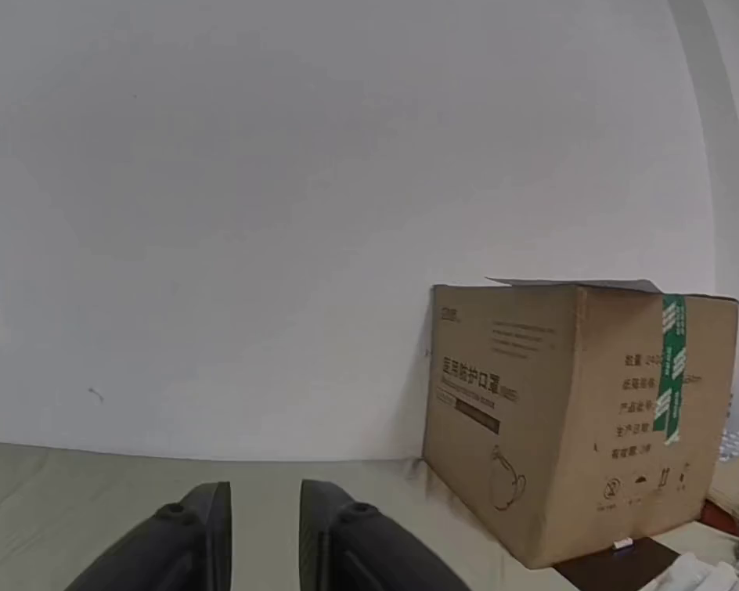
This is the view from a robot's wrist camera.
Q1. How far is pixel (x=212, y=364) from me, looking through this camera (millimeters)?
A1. 1100

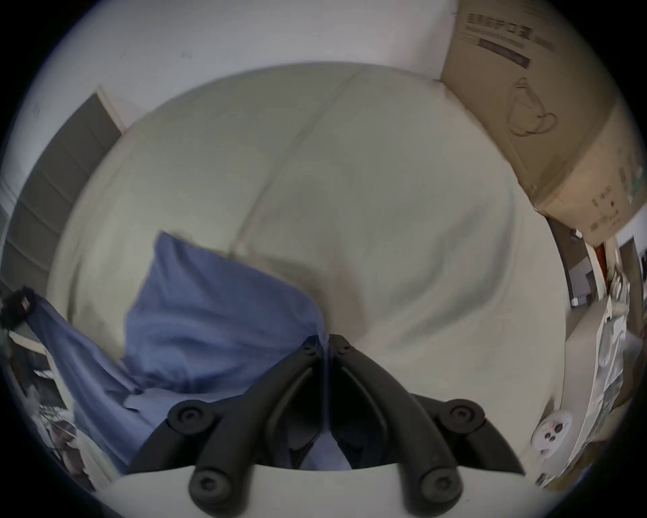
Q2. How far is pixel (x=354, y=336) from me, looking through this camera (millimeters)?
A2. 127

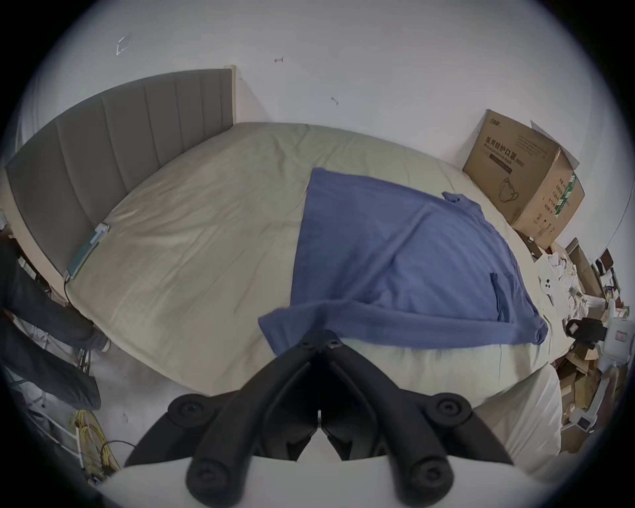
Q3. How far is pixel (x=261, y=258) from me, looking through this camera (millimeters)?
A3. 274

